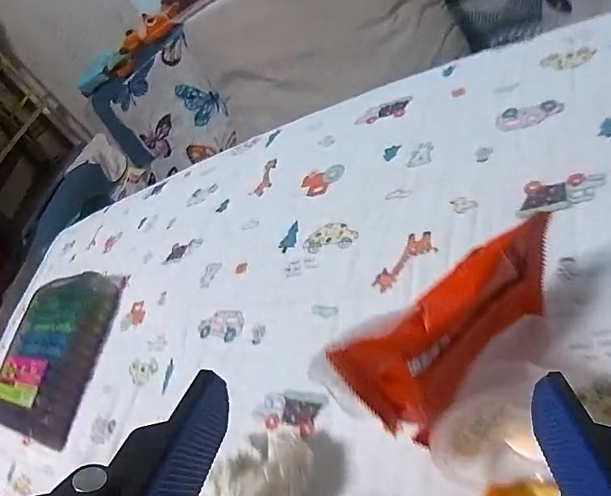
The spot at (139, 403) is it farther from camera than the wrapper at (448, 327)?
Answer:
yes
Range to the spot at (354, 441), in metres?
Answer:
0.264 m
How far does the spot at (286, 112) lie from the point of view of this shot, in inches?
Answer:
44.6 in
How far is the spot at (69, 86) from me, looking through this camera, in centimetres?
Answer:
177.7 cm
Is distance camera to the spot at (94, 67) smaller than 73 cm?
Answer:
no
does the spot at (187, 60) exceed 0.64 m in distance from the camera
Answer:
yes
